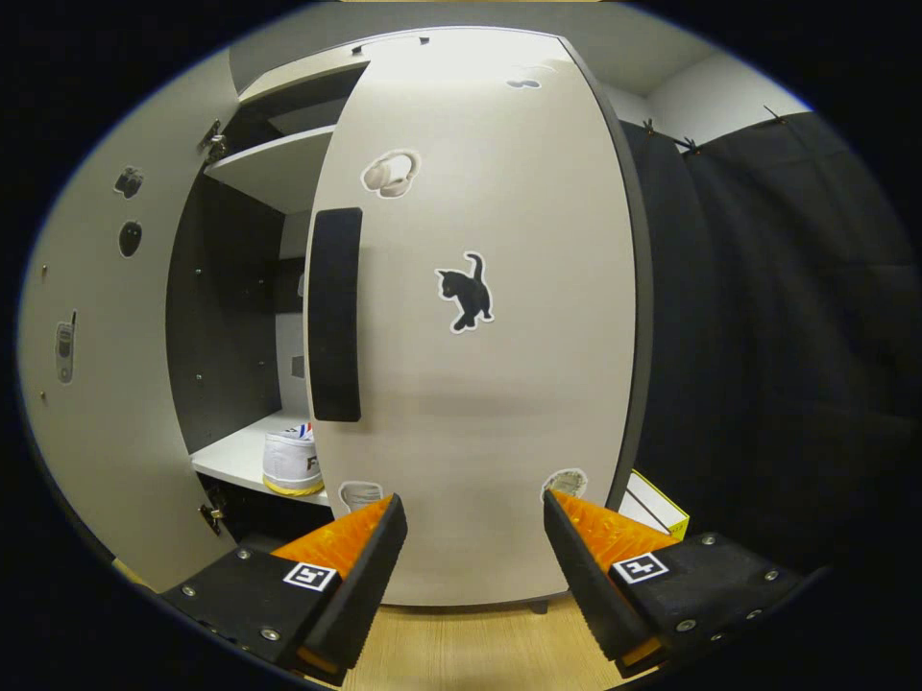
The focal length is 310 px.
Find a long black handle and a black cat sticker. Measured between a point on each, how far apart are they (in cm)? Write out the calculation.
Long black handle: at (333, 316), depth ≈ 15.8 cm
Black cat sticker: at (465, 291), depth ≈ 19.9 cm
Difference in the image plane ≈ 7.6 cm
Depth difference = 19.9 − 15.8 = 4.1 cm
Straight-line distance = √(difference in the image plane² + depth difference²) = √(7.6² + 4.1²) = 8.6 cm
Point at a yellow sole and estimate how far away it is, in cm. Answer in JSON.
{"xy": [295, 492], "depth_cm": 23.7}
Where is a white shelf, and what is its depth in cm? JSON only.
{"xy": [245, 460], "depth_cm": 30.0}
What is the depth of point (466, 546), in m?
0.23
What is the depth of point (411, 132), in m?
0.18
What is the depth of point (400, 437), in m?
0.21
